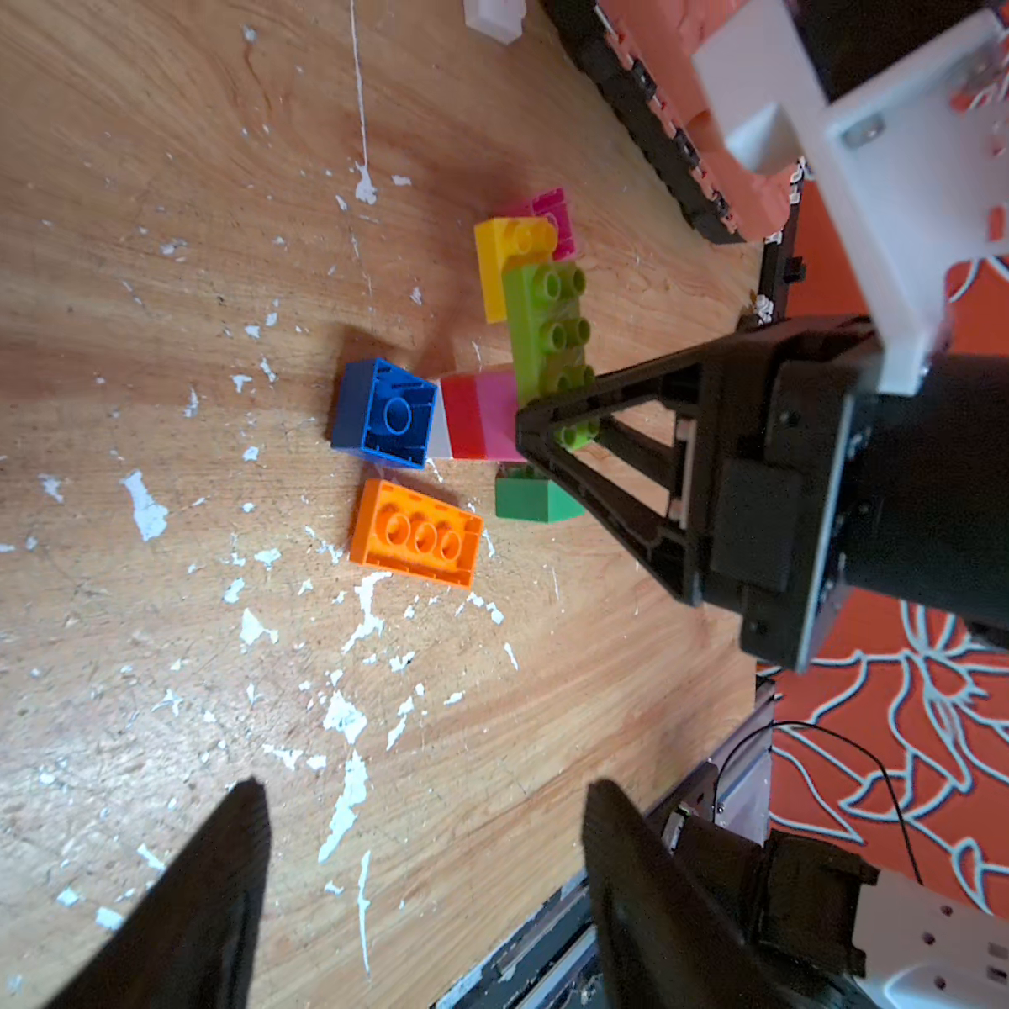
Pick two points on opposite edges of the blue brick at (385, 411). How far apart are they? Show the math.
True size ~ 3.7 cm
Opposite edges: (338, 404), (432, 419)
Size in pixels = sqrt((432 - 338)**2 + (419 - 404)**2) = 95 px
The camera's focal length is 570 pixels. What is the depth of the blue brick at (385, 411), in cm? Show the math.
Distance from the camera = focal length * true size / size in pixels = 570 * 3.7 / 95 = 22.2 cm
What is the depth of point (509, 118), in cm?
28.2
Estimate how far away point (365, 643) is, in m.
0.232
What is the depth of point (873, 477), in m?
0.136
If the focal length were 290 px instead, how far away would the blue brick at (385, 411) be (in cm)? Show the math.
Distance from the camera = focal length * true size / size in pixels = 290 * 3.7 / 95 = 11.3 cm
